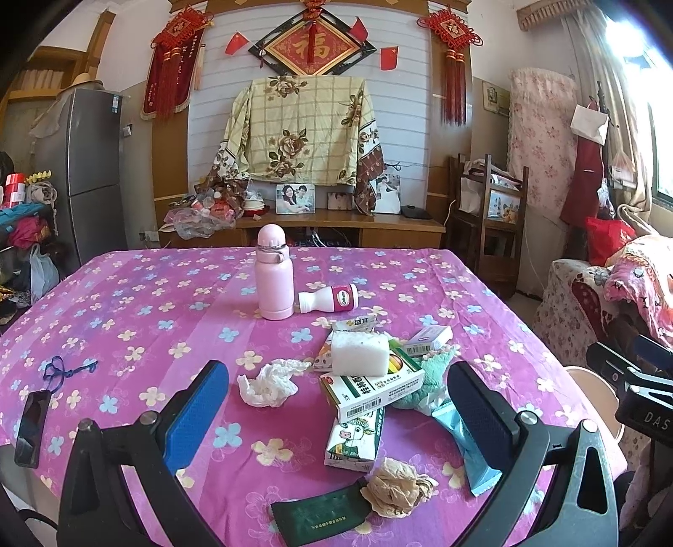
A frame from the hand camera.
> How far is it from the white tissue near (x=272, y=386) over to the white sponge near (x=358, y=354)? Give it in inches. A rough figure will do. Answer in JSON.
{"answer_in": 5}
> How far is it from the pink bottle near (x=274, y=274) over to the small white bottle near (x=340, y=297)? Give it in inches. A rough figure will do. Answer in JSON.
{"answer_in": 5}
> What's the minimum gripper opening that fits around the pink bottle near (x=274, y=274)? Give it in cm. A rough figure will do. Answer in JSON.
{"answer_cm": 7}
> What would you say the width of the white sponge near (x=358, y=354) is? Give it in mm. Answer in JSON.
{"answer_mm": 57}
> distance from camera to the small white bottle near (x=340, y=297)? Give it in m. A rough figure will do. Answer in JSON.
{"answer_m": 0.48}
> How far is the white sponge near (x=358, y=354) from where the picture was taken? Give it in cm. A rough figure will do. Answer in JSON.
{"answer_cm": 25}
